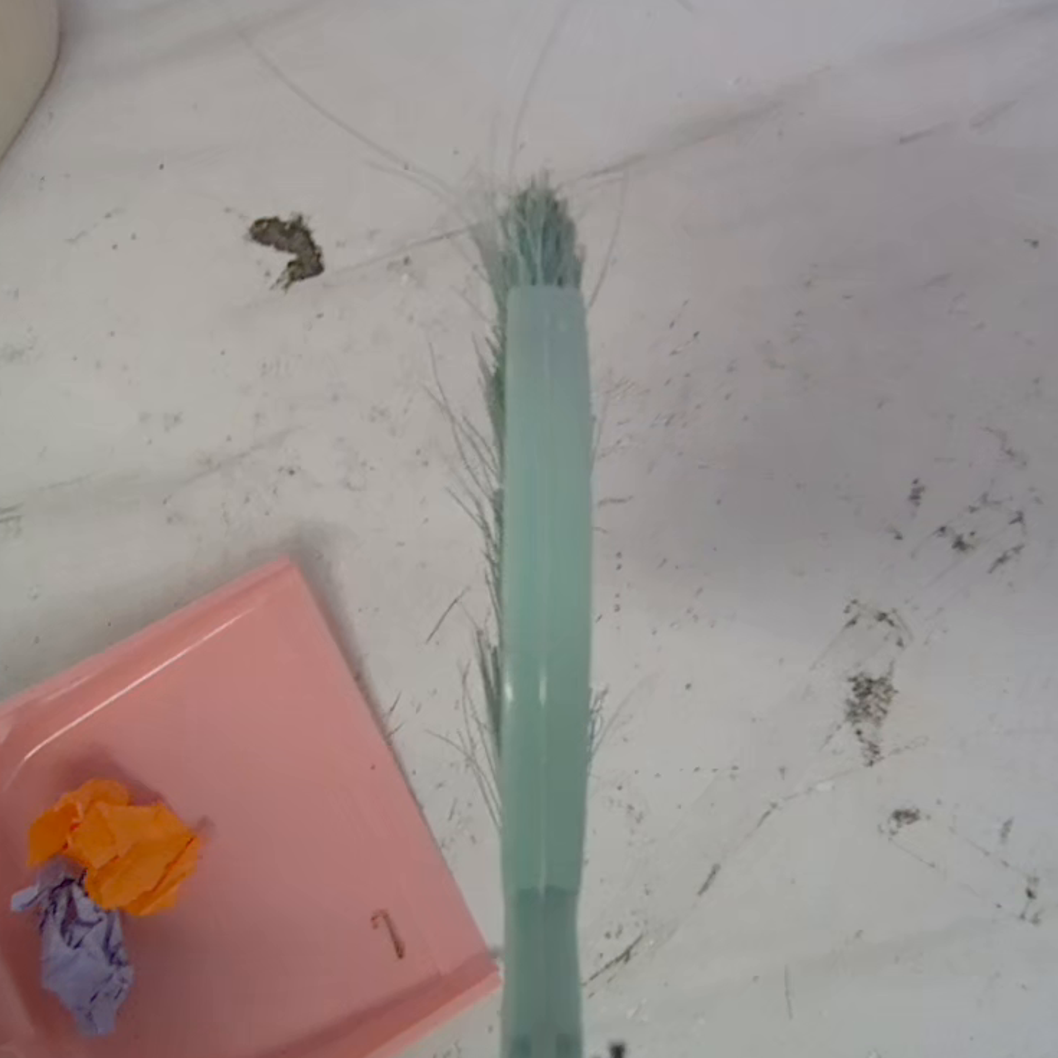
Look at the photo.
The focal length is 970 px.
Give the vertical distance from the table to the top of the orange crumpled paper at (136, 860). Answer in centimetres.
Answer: 2.7 centimetres
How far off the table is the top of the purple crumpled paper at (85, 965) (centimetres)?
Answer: 3.3 centimetres
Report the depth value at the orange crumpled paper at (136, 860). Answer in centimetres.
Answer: 29.9 centimetres
